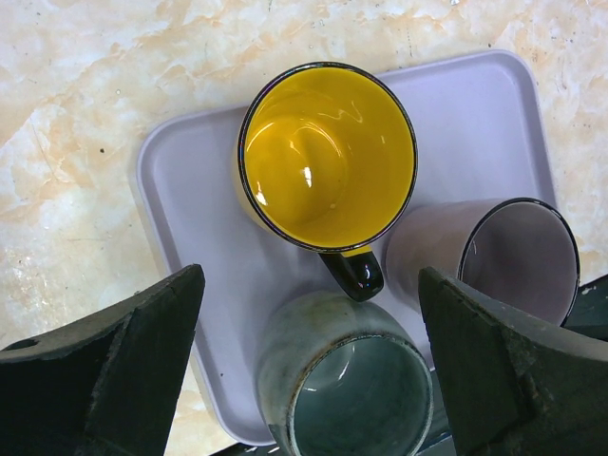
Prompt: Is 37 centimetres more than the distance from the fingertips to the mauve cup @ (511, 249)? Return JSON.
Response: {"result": true}

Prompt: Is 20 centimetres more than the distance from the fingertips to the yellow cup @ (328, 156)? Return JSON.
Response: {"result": true}

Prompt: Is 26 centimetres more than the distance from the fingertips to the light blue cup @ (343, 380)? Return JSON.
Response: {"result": true}

